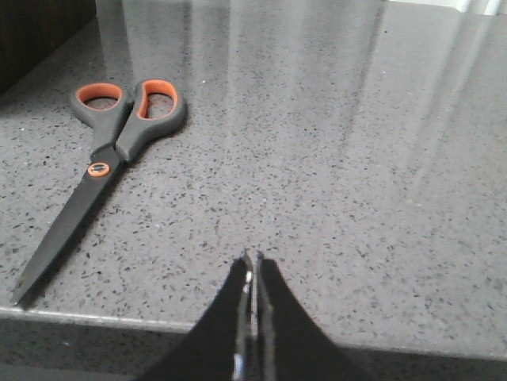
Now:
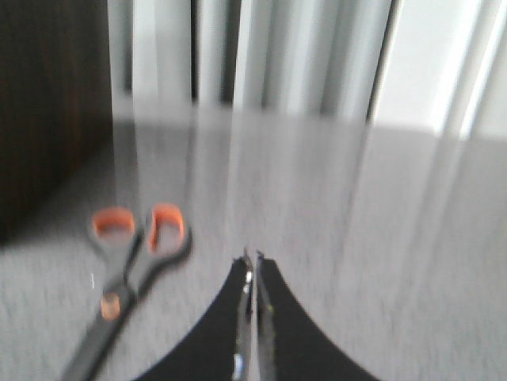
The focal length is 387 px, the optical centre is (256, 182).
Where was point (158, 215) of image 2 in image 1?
[148, 88]
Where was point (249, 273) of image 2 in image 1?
on the gripper
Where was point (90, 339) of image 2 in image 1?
[79, 201]
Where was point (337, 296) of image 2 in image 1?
[345, 164]
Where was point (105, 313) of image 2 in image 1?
[95, 178]
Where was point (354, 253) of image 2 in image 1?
[365, 124]
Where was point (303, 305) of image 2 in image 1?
[309, 172]
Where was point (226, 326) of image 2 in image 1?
on the gripper
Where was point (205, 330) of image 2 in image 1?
on the gripper
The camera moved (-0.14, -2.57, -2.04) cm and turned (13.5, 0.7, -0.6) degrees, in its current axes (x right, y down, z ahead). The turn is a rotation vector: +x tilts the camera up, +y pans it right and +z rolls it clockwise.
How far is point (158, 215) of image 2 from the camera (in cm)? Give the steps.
Same point in image 1: (148, 88)
Lens distortion: small
Without the rotation = (148, 88) rotated by (-13.5, -0.7, 0.6) degrees = (147, 180)
Disparity in y = 180 - 215 = -35 px
Pixels from centre = 180 - 182 = -2 px
Depth = (focal length * move down - pixels from centre * move ahead) / disparity = (387 * (-2.57) - (-2) * (-2.04)) / (-35) = (-994.59 - 4.08) / (-35) = -998.67 / (-35) = 28.5 cm
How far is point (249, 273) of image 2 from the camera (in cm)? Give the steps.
Same point in image 1: it moves with the camera, so can't triangulate
Depth by eye ~ 10.3 cm
